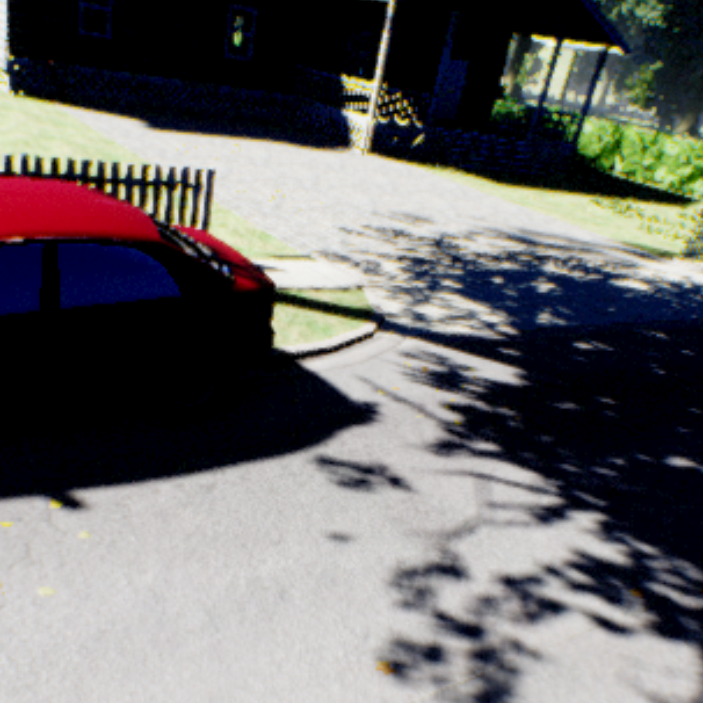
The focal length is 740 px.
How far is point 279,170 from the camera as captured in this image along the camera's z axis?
65.4ft

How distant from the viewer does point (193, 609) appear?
170 inches

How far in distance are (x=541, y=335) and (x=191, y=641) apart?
793cm

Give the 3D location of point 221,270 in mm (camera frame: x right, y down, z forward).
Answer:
(-1154, -666, 6612)

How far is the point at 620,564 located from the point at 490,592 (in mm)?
1291

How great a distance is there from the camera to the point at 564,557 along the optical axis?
5.67 metres

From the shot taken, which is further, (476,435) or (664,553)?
(476,435)

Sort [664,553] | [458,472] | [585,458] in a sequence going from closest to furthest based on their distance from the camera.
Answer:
[664,553]
[458,472]
[585,458]

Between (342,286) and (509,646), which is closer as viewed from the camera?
(509,646)

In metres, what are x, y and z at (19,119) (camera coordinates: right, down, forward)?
(-8.67, -5.87, 19.85)

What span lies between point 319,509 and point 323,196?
13029mm

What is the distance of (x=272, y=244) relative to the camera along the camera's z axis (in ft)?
42.2

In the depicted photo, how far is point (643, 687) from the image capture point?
4491 millimetres

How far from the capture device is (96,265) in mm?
5717

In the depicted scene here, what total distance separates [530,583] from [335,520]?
1.49 metres

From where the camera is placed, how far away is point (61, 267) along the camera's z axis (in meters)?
5.54

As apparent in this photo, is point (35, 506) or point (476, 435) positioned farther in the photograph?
point (476, 435)

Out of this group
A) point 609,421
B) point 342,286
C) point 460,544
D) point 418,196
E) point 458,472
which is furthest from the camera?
point 418,196

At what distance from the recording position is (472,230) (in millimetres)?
17229

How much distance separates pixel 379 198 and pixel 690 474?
1262 cm

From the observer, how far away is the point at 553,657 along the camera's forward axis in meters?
4.58

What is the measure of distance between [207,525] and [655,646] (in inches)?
125

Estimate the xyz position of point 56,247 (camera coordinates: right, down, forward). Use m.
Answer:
(-2.18, -0.74, 5.51)
